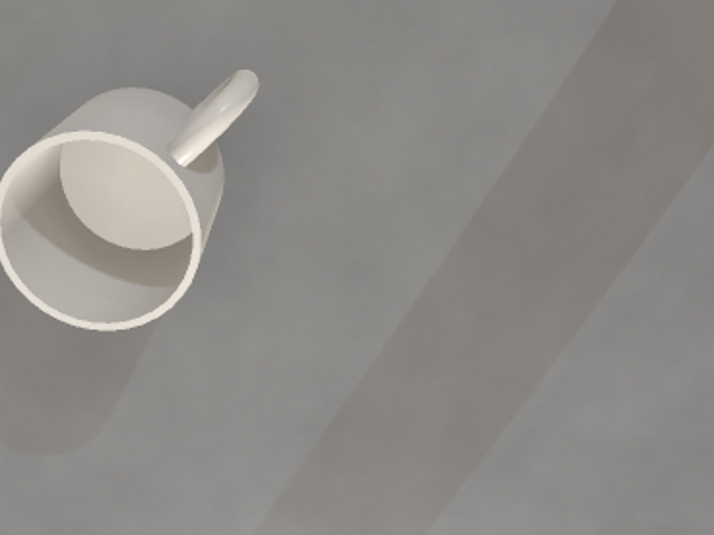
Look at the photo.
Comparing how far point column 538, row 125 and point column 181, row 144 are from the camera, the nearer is point column 181, row 144.
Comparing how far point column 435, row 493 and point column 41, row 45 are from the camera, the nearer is point column 41, row 45.
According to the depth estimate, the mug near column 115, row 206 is 0.387 m from the camera.
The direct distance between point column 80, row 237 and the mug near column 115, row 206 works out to 0.021 m.
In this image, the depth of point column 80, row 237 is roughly 0.378 m.
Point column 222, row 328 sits 0.415 m from the camera.
